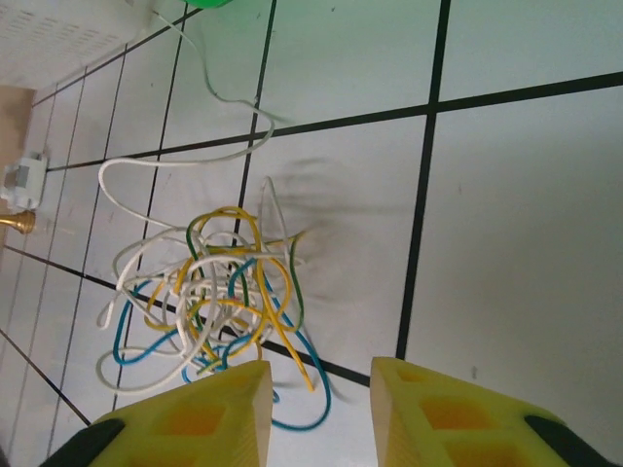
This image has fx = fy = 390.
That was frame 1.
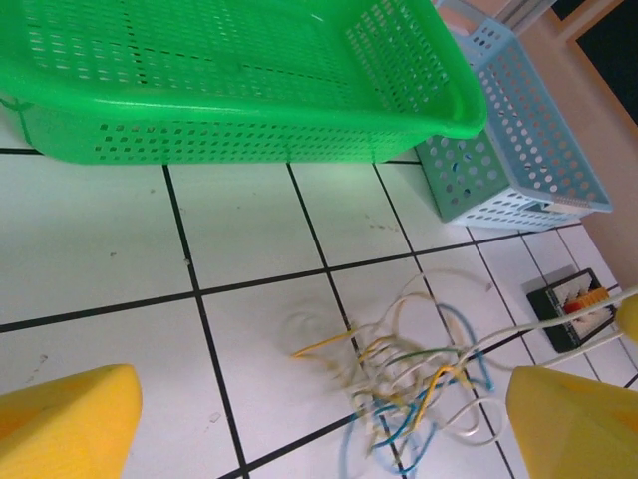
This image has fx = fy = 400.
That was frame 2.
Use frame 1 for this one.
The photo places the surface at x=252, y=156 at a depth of 7.9 inches.
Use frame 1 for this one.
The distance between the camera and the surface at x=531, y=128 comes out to 4.5 inches.
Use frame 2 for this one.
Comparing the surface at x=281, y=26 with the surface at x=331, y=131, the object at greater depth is the surface at x=281, y=26.
